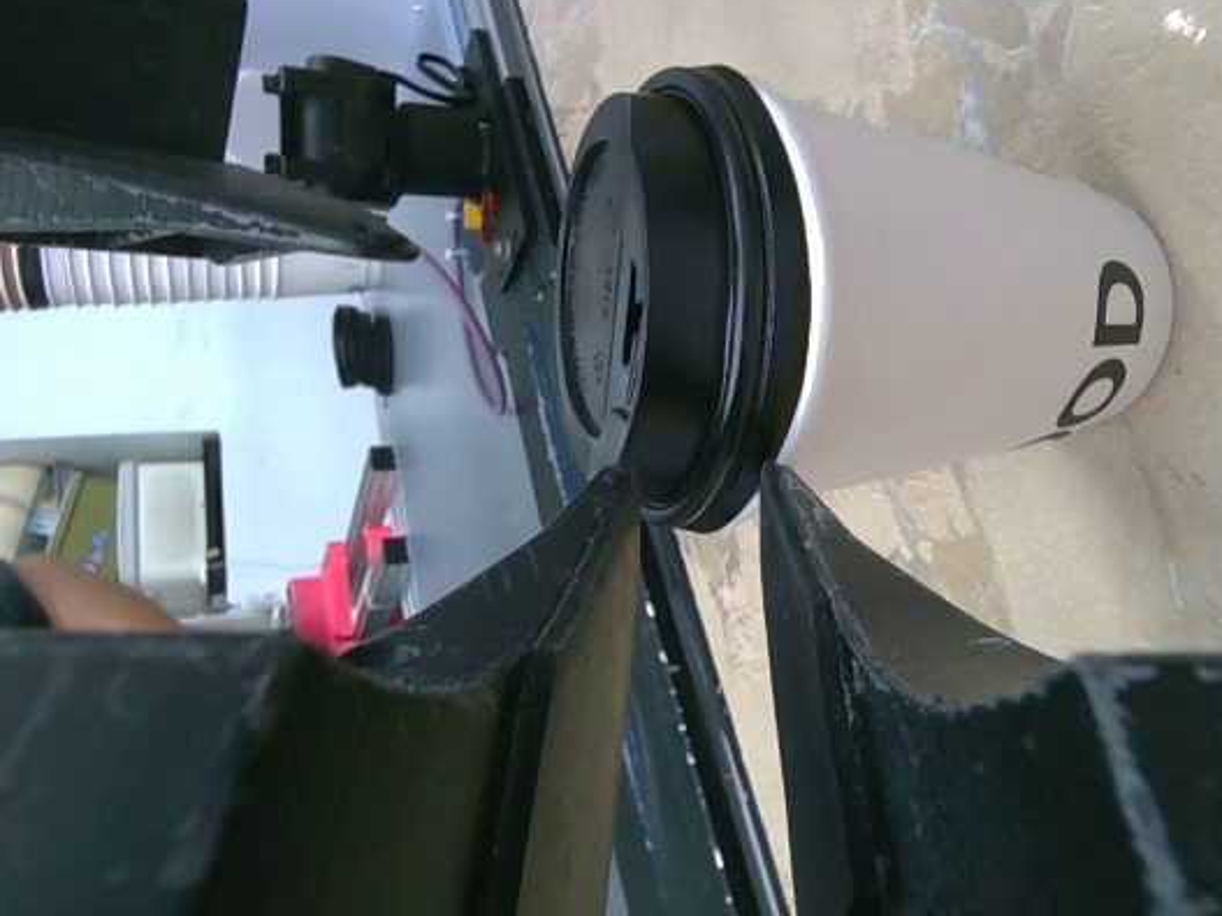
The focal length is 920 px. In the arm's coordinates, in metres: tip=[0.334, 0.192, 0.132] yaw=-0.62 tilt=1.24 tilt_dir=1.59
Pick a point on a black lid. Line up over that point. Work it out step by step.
Black lid: at (682, 300)
Spot straight below the gripper: (727, 480)
Error right in the picture ≈ 0.005 m (as if seen from straight overhead; perspective puts the point's pixel left of the landing spot)
Error up in the picture ≈ 0.029 m
Picture right, in the arm's axes = (cos(yaw), sin(yaw)) = (cos(-0.62), sin(-0.62)) = (0.814, -0.581)
Picture up, in the arm's axes = (-sin(yaw), cos(yaw)) = (0.581, 0.814)
Move = error right * picture right + error up * picture up = 0.005 * (0.814, -0.581) + 0.029 * (0.581, 0.814) = (0.021, 0.021) m
New position = tip + move = (0.334, 0.192) + (0.021, 0.021) = (0.355, 0.213) m
Distance to move = sqrt(0.021^2 + 0.021^2) = 0.030 m
Already lined up (within 0.02 m)? 0.030 >= 0.02, so no
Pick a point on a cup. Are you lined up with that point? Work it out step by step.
Cup: at (842, 300)
Spot straight below the gripper: (727, 480)
Error right in the picture ≈ 0.015 m
Error up in the picture ≈ 0.029 m
Picture right, in the arm's axes = (cos(yaw), sin(yaw)) = (cos(-0.62), sin(-0.62)) = (0.814, -0.581)
Picture up, in the arm's axes = (-sin(yaw), cos(yaw)) = (0.581, 0.814)
Move = error right * picture right + error up * picture up = 0.015 * (0.814, -0.581) + 0.029 * (0.581, 0.814) = (0.029, 0.015) m
New position = tip + move = (0.334, 0.192) + (0.029, 0.015) = (0.363, 0.207) m
Distance to move = sqrt(0.029^2 + 0.015^2) = 0.033 m
Lined up (within 0.02 m)? 0.033 >= 0.02, so no
